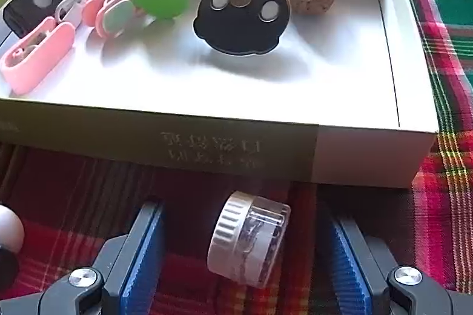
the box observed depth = 0.115 meters
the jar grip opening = 0.019 meters
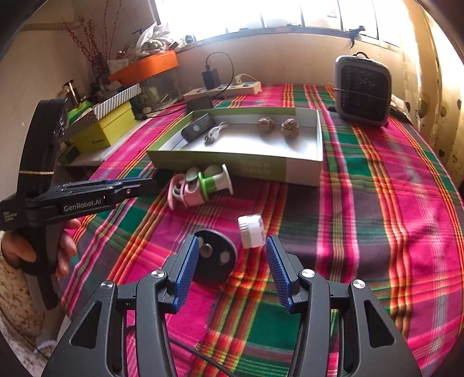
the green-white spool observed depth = 0.186 meters
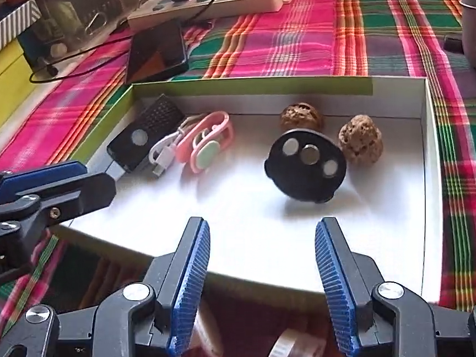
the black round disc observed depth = 0.193 meters
